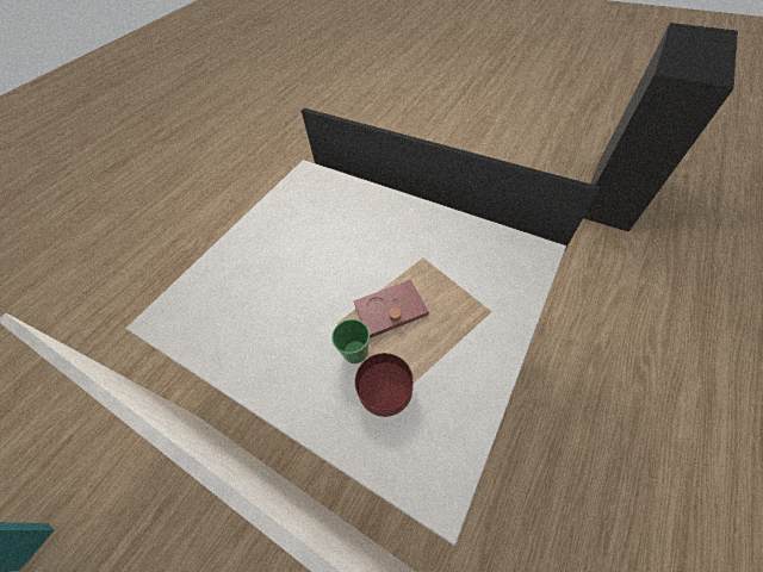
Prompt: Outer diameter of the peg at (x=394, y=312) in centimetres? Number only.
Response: 3

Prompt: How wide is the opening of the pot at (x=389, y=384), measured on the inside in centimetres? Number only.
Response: 13

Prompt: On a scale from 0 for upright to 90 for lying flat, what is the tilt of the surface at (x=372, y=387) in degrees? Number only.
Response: 90

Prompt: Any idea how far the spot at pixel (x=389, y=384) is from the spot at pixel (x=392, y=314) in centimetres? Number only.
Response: 18

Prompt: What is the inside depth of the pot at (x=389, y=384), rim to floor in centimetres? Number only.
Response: 5

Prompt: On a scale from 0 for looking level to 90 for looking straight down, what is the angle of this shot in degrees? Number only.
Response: 55

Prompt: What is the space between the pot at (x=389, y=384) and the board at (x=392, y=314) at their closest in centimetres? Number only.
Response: 7

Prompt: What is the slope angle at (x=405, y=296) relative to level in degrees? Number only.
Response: 0

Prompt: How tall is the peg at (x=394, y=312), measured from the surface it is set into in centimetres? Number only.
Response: 2

